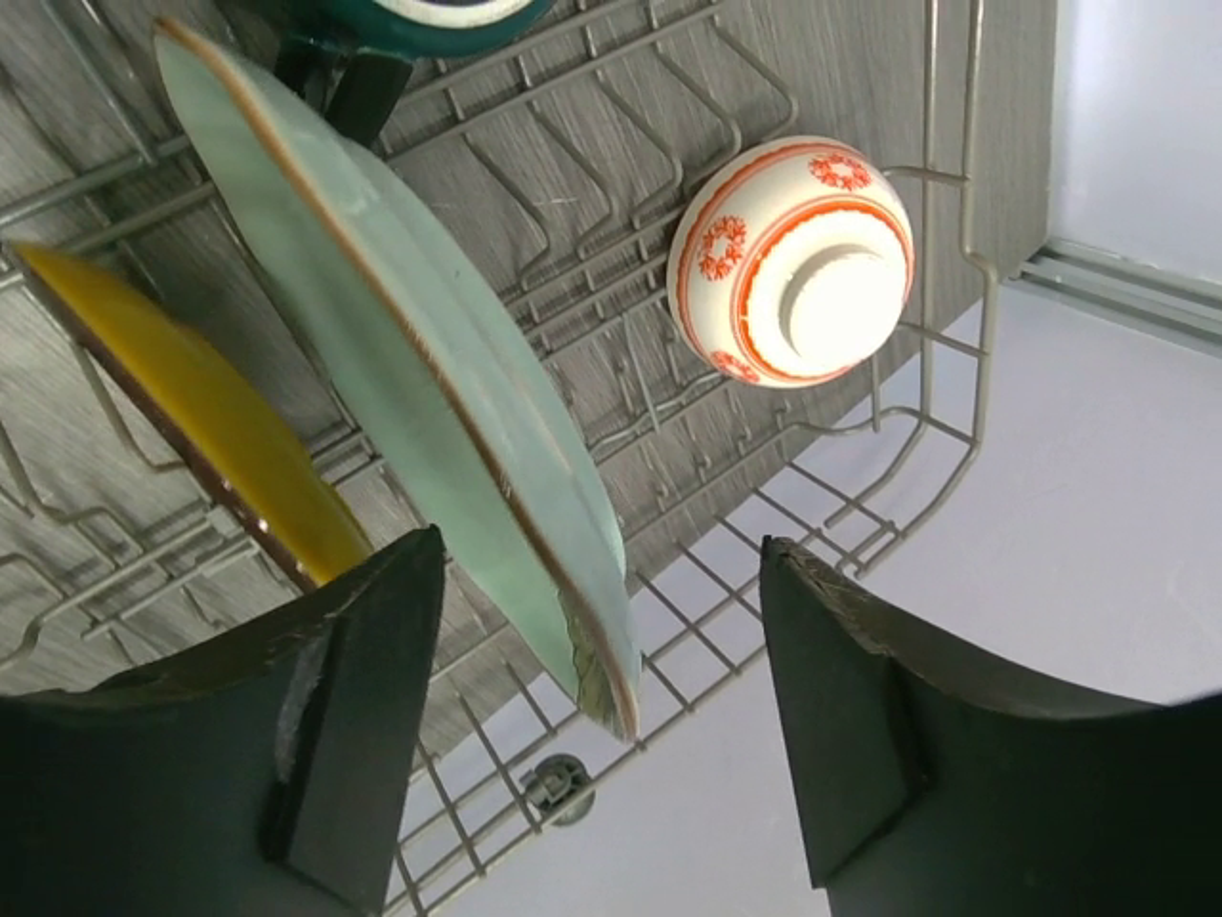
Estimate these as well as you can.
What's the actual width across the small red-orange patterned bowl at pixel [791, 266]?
103 mm.

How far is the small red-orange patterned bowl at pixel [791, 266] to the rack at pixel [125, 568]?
273 mm.

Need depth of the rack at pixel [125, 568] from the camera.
268 mm.

